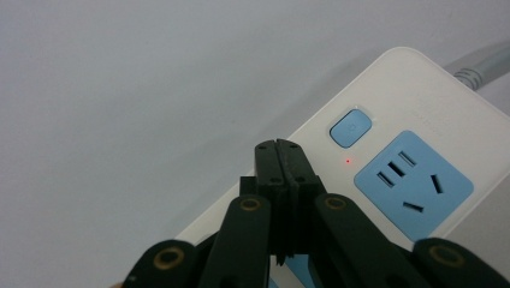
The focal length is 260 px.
(1) What is the longest measurement of the blue switch button?
Solution: approx. 19 mm
(2) Do you know how wide the blue switch button is?
Solution: approx. 12 mm
(3) The blue socket @ [413, 183] from the small red light @ [348, 161], distance?
Solution: approx. 27 mm
